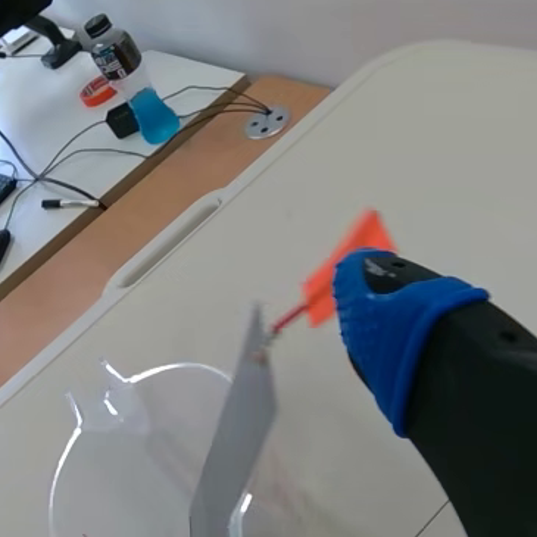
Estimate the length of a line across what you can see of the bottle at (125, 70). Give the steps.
True size ~ 23.2 cm
Endpoints: (94, 16), (165, 140)
Size in the image = sqrt((165 - 94)**2 + (140 - 16)**2) = 143 px
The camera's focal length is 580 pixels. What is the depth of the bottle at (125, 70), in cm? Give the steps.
Distance from the camera = focal length * true size / size in the image = 580 * 23.2 / 143 = 94.1 cm
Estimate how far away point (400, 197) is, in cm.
38.7
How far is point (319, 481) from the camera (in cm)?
28.6
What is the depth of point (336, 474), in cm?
28.5
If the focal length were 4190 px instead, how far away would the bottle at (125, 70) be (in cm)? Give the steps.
Distance from the camera = focal length * true size / size in the image = 4190 * 23.2 / 143 = 679.8 cm
